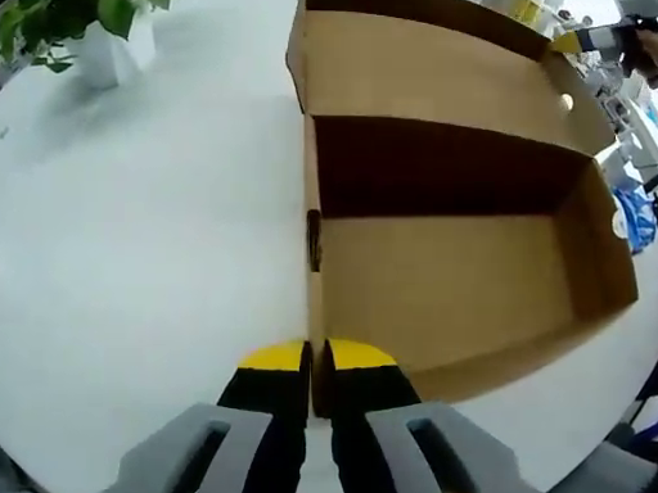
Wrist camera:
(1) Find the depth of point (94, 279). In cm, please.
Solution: About 17.8 centimeters
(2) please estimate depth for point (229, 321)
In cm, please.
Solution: About 18.3 centimeters
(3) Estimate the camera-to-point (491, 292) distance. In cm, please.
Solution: About 19.5 centimeters
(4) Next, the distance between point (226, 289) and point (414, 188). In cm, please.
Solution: About 16.1 centimeters
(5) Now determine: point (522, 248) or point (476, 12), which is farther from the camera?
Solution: Point (522, 248)
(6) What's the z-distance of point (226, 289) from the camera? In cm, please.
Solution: About 19.1 centimeters
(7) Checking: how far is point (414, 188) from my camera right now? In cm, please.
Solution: About 19.7 centimeters
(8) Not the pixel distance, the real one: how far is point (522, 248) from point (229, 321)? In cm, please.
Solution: About 26.4 centimeters
